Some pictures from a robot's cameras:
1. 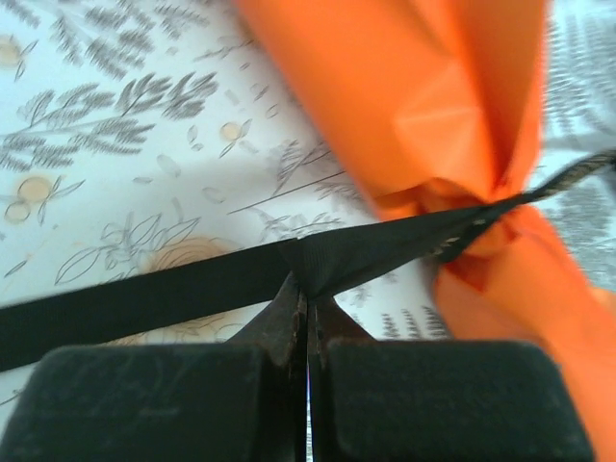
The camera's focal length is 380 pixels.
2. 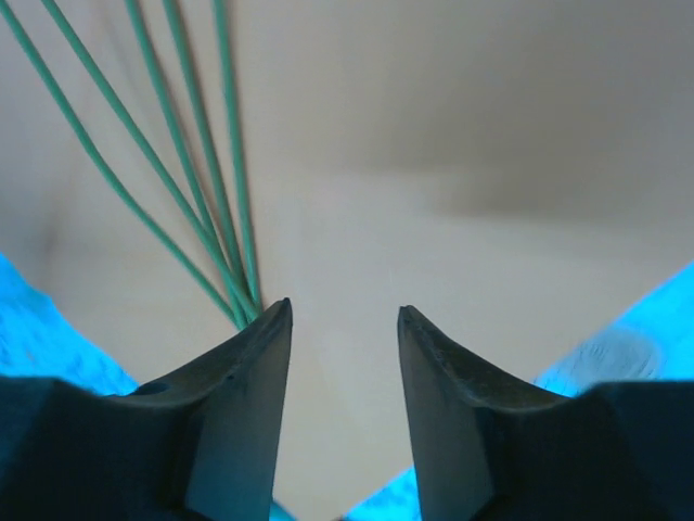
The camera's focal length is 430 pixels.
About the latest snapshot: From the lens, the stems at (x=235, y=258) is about 24 centimeters away.
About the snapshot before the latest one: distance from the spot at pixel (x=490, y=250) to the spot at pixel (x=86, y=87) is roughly 20 centimeters
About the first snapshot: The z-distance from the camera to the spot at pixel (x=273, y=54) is 17 centimeters.
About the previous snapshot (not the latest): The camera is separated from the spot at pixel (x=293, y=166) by 20 centimeters.
